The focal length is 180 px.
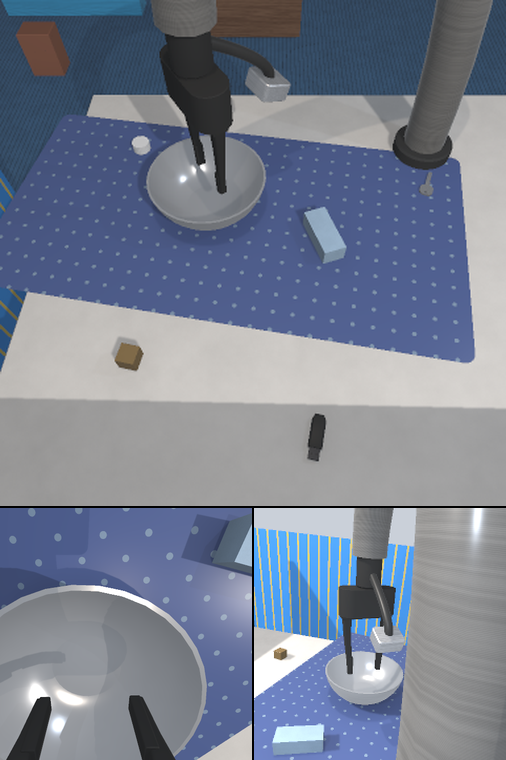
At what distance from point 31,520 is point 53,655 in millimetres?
114

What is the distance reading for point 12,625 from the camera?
117 millimetres

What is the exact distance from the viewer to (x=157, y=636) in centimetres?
14.5

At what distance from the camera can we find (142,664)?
176mm

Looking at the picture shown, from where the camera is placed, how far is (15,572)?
141 mm

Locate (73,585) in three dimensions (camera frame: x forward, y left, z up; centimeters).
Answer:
(9.6, 2.9, 2.6)

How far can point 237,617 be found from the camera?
189 mm

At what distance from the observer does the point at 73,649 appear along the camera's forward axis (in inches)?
6.63

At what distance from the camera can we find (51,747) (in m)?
0.16

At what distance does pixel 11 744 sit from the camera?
139 mm

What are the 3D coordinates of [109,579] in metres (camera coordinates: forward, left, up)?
(0.157, 0.015, 0.047)

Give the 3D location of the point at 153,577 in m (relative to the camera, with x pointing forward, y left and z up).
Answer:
(0.163, -0.022, 0.048)

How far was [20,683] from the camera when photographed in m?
0.15
